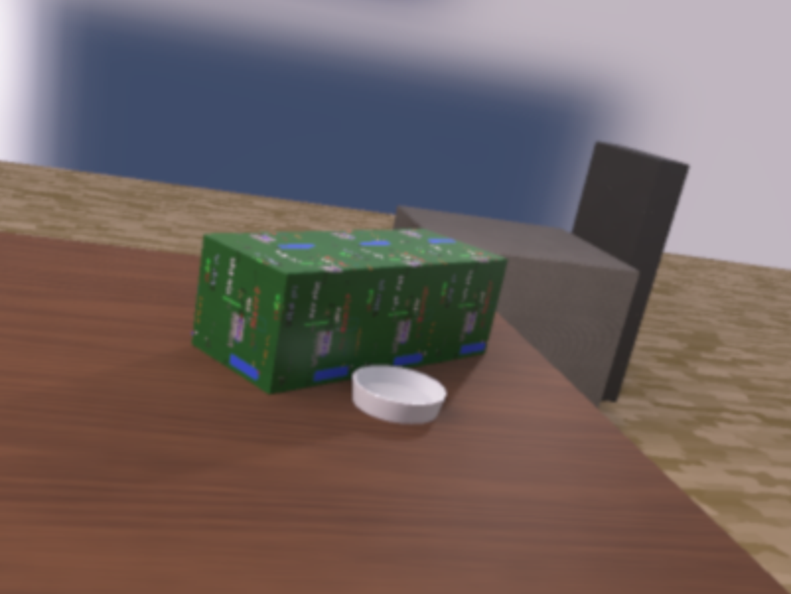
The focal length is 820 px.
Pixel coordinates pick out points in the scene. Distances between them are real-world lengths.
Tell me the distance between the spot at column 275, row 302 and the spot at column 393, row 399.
about 10cm

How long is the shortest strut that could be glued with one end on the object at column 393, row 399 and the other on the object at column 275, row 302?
about 1cm

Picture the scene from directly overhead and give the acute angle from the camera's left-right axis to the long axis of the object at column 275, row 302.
about 46 degrees

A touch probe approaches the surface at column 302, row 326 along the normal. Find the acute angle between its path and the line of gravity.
about 90 degrees

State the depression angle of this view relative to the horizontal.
about 15 degrees

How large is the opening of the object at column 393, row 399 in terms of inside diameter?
about 6cm

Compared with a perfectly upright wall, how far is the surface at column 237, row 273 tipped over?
about 0 degrees

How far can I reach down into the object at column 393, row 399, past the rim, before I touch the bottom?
about 1cm

